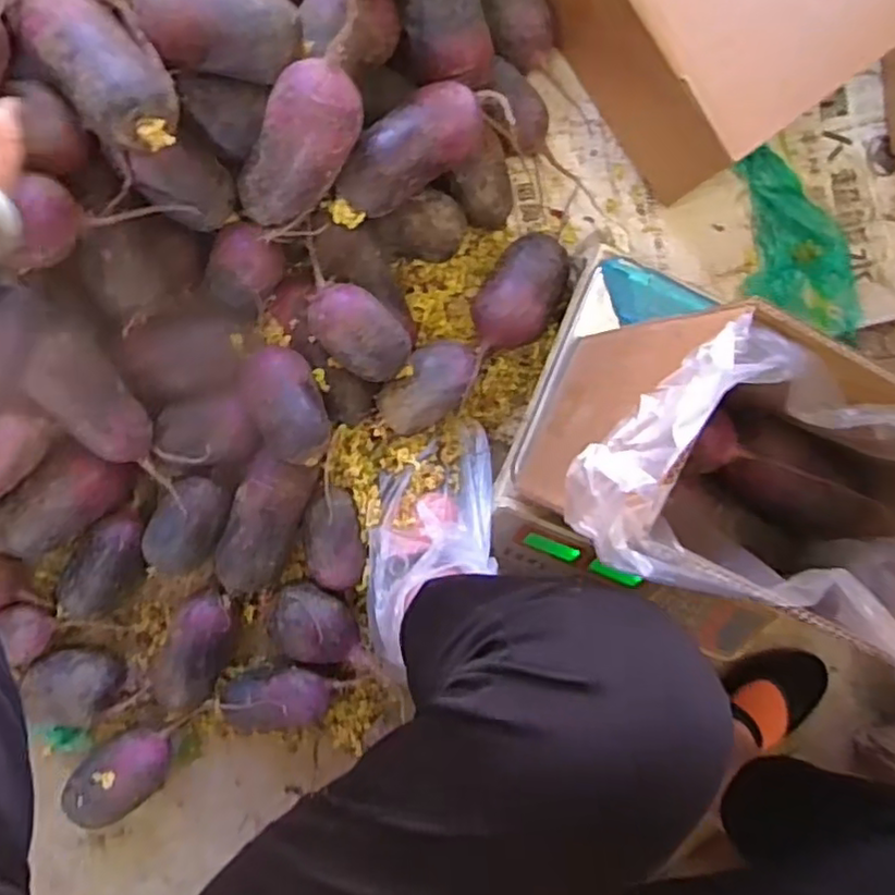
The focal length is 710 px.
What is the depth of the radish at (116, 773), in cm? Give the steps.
Edge pixels: (66, 815), (169, 736)
True size ≈ 12.2 cm
Apparent size = √((169 − 66)² + (815 − 736)²) = 130 px
Distance = focal length × true size / apparent size = 710 × 12.2 / 130 = 66.6 cm
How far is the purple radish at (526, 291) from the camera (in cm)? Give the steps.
Edge pixels: (557, 240), (487, 349)
True size ≈ 12.1 cm
Apparent size = √((557 − 487)² + (349 − 240)²) = 130 px
Distance = focal length × true size / apparent size = 710 × 12.1 / 130 = 66.1 cm
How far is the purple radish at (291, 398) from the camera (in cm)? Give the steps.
Edge pixels: (263, 346), (311, 465)
True size ≈ 10.9 cm
Apparent size = √((311 − 263)² + (465 − 346)²) = 128 px
Distance = focal length × true size / apparent size = 710 × 10.9 / 128 = 60.5 cm
